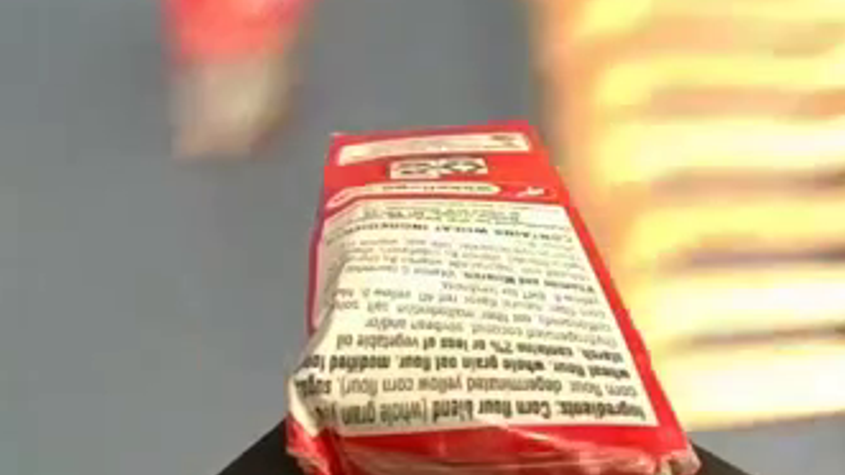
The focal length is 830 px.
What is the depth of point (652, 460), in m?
0.074
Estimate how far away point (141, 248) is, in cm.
40.2
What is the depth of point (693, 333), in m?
0.275
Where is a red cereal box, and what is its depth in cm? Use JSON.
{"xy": [468, 338], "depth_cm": 8.8}
